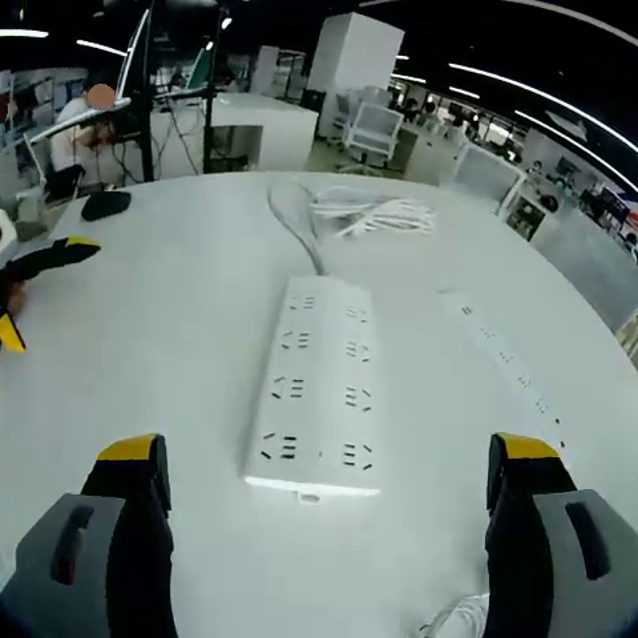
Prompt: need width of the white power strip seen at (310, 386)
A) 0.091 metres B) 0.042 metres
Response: A

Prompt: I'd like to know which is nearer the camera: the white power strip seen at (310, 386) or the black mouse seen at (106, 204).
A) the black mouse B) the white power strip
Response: B

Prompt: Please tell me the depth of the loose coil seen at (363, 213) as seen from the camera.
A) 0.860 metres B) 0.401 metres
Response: B

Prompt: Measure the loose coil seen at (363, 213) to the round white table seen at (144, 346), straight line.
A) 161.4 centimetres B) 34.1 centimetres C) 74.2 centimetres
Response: B

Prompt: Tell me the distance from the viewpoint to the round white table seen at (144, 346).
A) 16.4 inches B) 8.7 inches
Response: B

